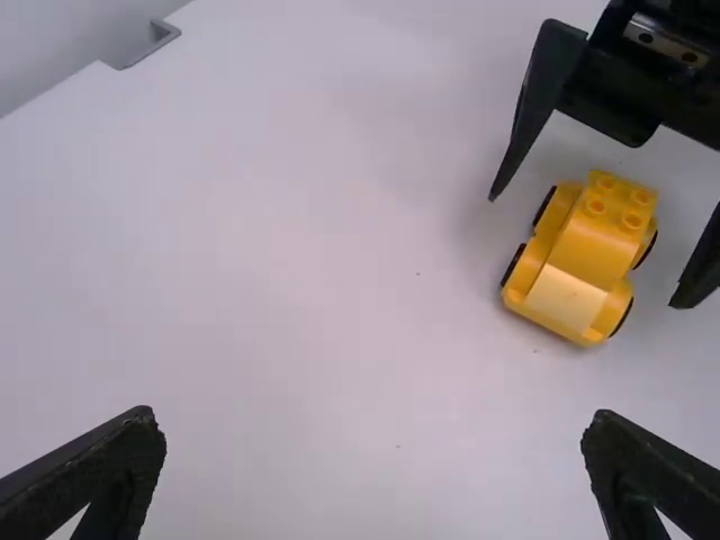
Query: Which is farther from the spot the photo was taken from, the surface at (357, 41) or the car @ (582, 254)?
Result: The surface at (357, 41)
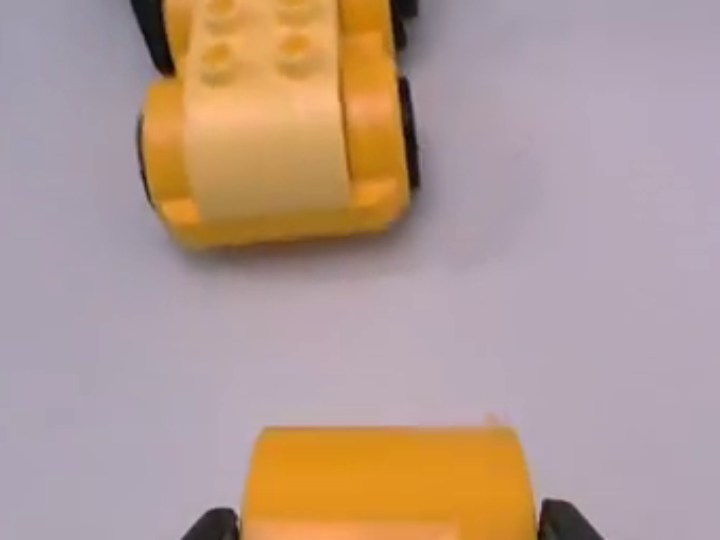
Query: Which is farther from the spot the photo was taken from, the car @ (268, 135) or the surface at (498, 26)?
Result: The surface at (498, 26)
